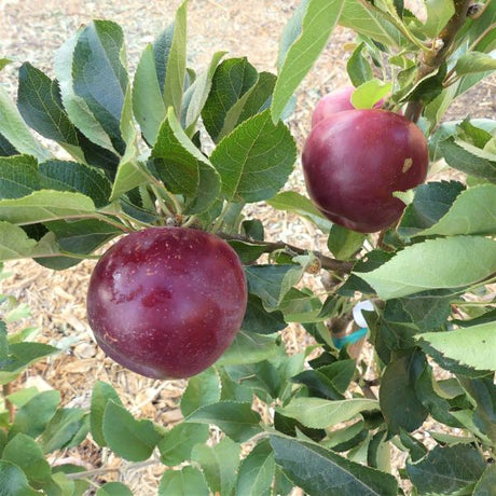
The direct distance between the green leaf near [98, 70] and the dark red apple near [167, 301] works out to 128 millimeters.
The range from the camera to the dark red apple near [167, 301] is 464 millimeters.
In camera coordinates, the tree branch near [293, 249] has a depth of 582 millimeters.
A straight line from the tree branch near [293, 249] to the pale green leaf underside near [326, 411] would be 99 millimeters long.
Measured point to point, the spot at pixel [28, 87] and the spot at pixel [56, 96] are 15 millimeters apart.
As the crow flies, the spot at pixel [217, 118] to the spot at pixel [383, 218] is 103 millimeters.
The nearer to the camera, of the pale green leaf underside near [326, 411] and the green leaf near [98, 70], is the green leaf.
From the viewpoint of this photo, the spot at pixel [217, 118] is 510 millimeters away.
